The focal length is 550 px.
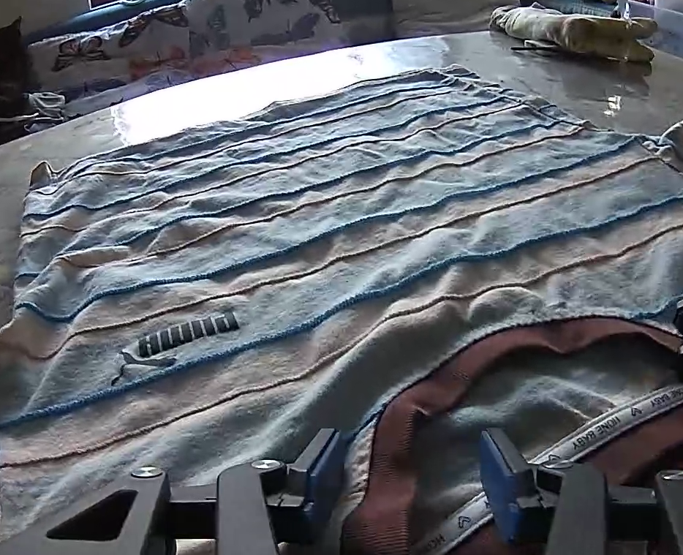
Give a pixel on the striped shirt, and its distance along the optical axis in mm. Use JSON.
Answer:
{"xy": [336, 236], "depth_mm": 289}

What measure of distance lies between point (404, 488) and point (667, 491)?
0.259ft

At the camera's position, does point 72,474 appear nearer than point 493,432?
No

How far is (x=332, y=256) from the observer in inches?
10.80

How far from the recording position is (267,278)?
26.6 cm

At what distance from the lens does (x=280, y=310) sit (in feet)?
0.784

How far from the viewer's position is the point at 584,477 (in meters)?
0.099

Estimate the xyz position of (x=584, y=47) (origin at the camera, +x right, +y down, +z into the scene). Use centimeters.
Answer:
(28.5, -28.7, 57.7)

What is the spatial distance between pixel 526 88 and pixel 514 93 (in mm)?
45

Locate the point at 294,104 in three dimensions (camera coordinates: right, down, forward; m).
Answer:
(-0.044, -0.152, 0.467)

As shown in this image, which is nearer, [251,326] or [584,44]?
[251,326]

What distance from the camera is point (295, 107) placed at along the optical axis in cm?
46.7

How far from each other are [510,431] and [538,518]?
0.222 ft

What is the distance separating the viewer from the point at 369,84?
19.55 inches

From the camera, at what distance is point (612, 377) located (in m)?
0.184

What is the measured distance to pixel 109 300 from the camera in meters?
0.255

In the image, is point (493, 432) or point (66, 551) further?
point (493, 432)

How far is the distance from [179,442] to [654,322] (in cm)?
19.6
